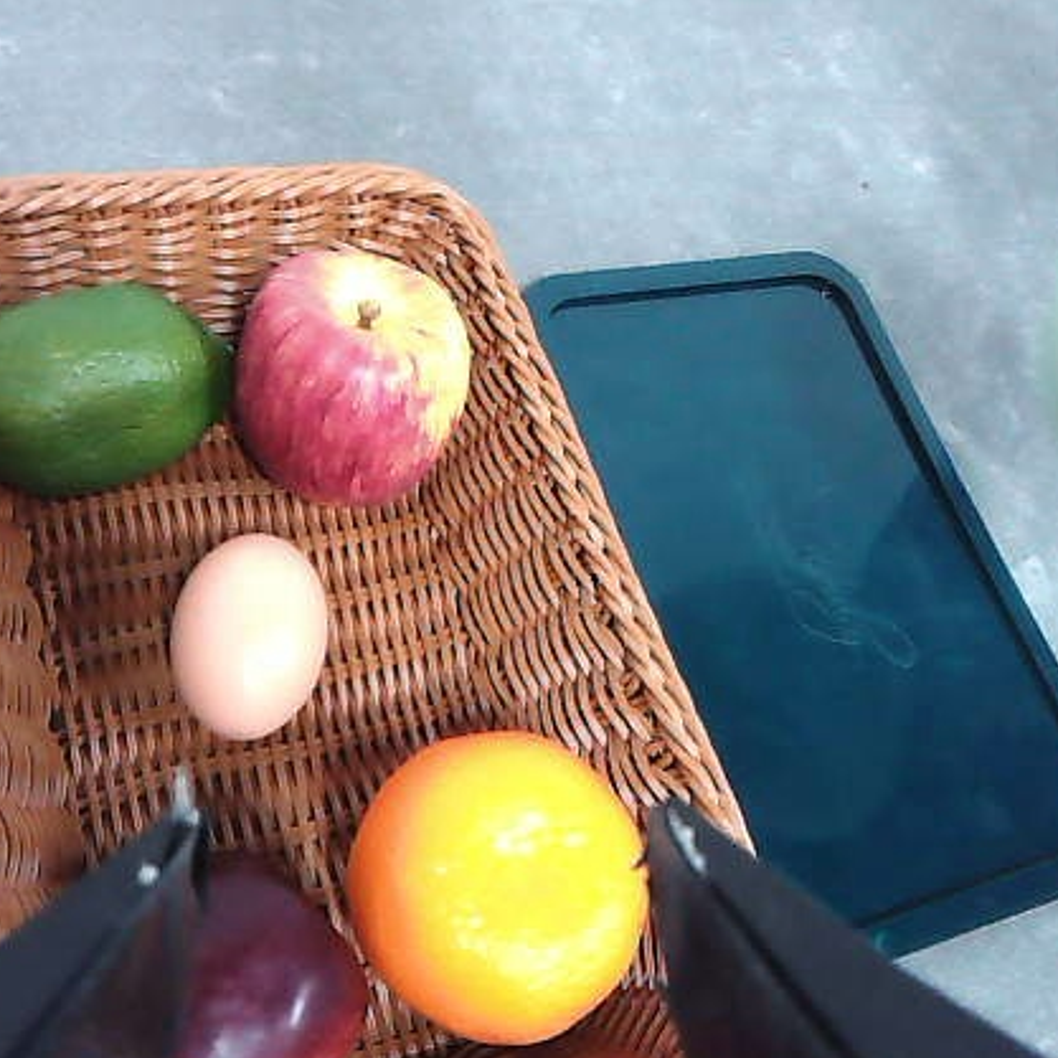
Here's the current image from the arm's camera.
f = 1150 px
If the camera pans right, will the red apple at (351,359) drift toward the middle of the frame?
(1) no (2) yes
1
Suppose an object were set at the exact midpoint of the red apple and the green fruit at (82,386). Would it show up left of the red apple in the image?
(1) no (2) yes
2
Pushing the green fruit at (82,386) leftward: does that bring it nearer the image centre?
(1) no (2) yes
1
Suppose the photo is turned upside down. Does the orange at (498,891) end up nearer the top than the red apple?
(1) yes (2) no
1
